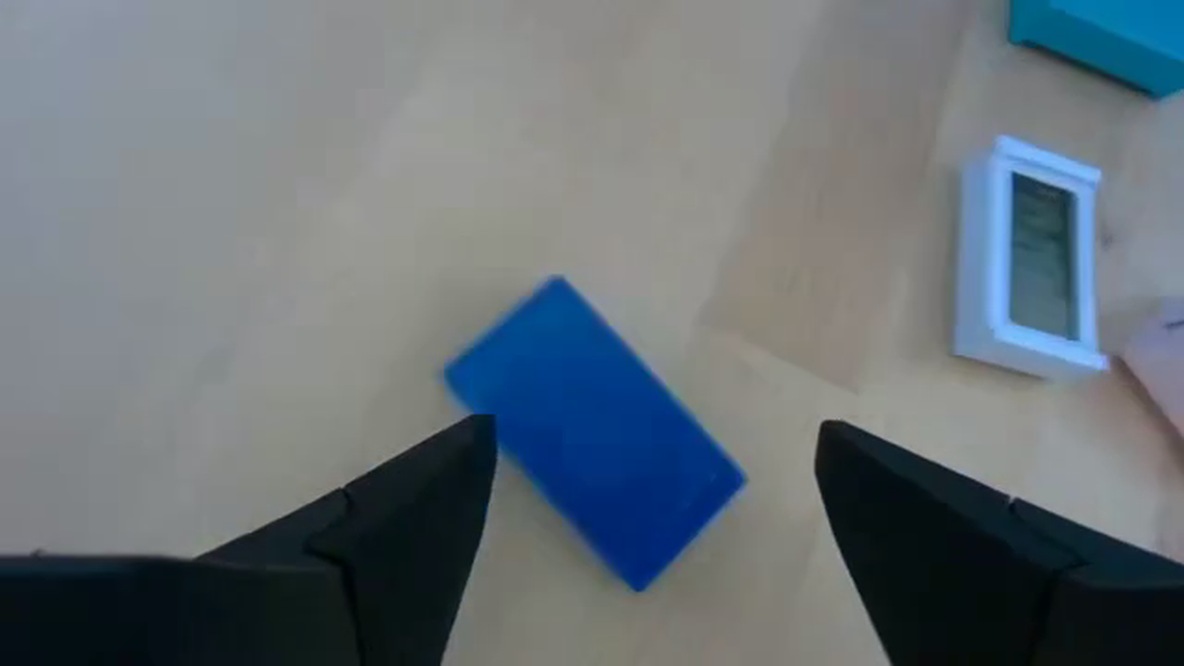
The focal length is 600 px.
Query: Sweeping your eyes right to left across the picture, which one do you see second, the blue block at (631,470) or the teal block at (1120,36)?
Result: The blue block.
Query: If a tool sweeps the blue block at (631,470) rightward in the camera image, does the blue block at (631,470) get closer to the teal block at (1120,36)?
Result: Yes.
